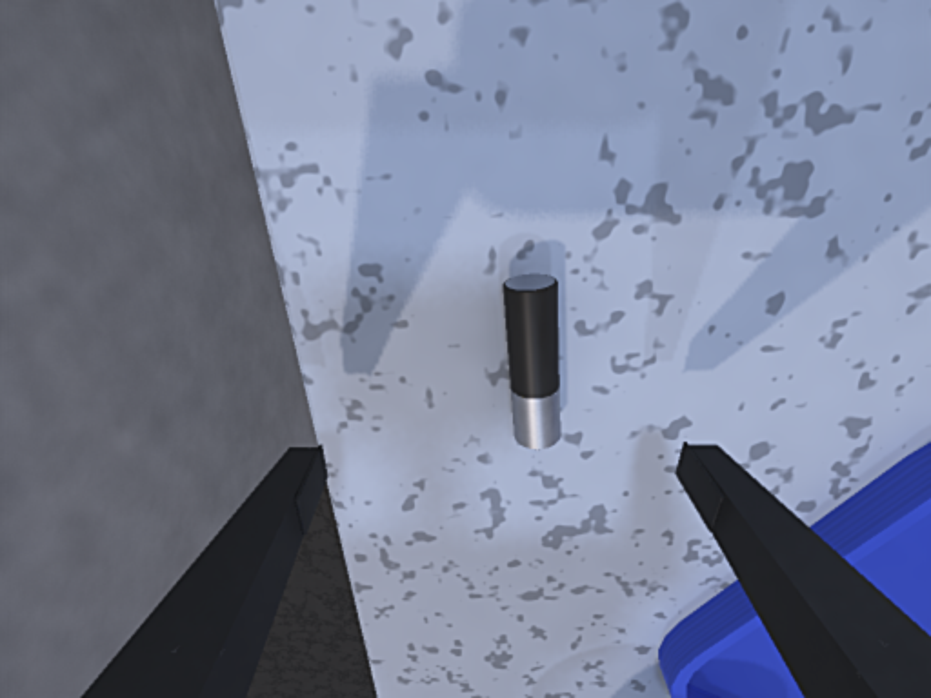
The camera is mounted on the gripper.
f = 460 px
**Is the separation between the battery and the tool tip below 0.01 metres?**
No

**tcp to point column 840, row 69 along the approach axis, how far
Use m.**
0.03

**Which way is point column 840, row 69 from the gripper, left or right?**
right

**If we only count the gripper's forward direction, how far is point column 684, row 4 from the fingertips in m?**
0.03

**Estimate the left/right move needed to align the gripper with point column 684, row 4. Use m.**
right by 0.04

